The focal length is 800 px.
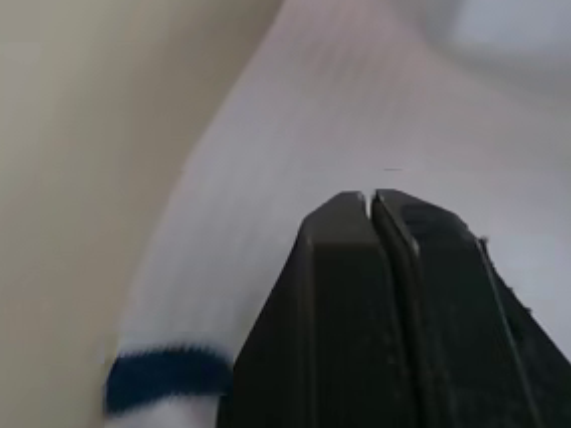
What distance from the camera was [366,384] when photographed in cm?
6.2

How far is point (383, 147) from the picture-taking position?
11.9 cm

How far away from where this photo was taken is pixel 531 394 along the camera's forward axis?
6.2 centimetres

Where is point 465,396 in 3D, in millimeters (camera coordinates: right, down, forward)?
(13, 13, 60)

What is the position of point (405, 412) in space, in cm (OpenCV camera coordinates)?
(0.9, 1.5, 6.1)

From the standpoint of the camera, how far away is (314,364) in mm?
63

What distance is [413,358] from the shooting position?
2.52 inches

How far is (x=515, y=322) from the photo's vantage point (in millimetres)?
69

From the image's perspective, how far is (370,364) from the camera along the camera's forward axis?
0.064 metres

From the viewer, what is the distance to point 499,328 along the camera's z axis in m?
0.066

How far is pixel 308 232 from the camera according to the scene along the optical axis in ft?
0.260
